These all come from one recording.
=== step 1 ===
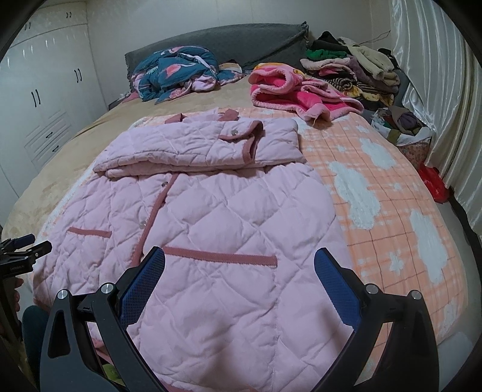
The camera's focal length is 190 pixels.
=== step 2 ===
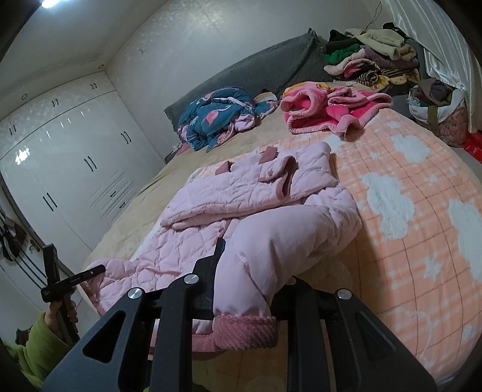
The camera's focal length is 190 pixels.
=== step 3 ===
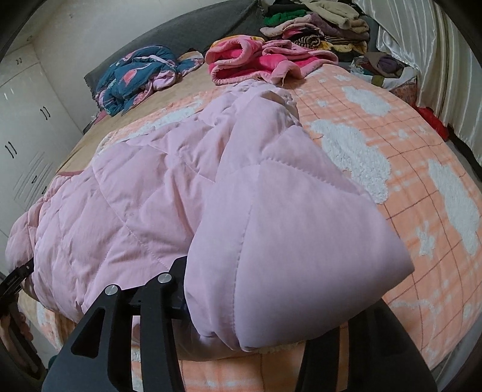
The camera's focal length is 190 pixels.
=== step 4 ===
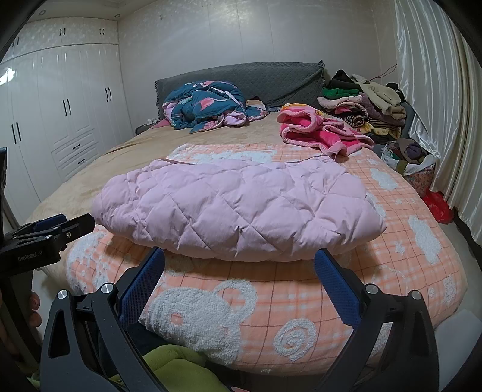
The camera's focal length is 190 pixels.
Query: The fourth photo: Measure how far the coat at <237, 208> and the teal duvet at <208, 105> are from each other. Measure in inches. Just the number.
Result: 48.7
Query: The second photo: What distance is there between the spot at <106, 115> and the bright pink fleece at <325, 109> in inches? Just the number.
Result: 117.0
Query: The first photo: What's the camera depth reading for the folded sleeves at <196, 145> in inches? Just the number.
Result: 12.9
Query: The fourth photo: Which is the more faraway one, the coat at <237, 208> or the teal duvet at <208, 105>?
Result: teal duvet
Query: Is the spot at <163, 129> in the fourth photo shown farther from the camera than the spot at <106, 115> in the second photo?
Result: no
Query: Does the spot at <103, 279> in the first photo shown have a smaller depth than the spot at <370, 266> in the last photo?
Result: yes
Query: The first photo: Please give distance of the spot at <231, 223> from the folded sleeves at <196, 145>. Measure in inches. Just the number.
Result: 7.0
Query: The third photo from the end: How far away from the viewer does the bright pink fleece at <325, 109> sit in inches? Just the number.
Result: 24.7
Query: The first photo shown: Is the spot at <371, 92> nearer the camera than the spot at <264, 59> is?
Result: yes
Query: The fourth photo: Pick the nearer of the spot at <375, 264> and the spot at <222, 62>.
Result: spot at <375, 264>
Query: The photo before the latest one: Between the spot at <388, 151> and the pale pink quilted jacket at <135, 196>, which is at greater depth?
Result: spot at <388, 151>
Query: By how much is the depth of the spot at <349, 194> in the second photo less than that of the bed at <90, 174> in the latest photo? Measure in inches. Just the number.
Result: 22.1
